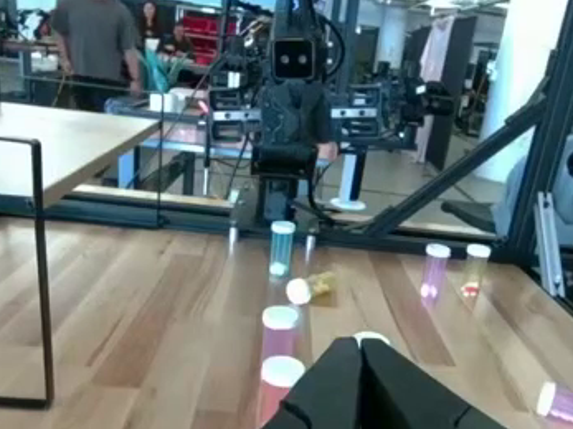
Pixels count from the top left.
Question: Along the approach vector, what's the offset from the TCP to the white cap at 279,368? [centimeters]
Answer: Still 19.8 centimeters.

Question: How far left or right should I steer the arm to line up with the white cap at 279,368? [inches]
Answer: My estimate is 1.4 inches left.

